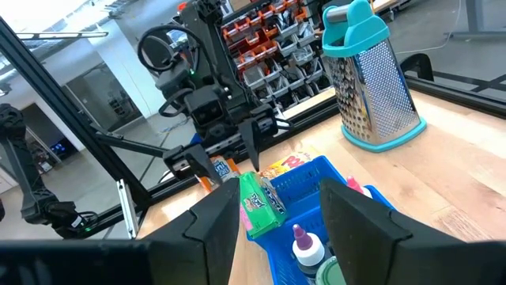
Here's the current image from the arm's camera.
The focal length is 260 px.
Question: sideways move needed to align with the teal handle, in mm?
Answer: 154 to the right

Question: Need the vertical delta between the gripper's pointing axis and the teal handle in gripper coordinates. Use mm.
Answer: 80 up

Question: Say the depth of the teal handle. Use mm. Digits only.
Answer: 377

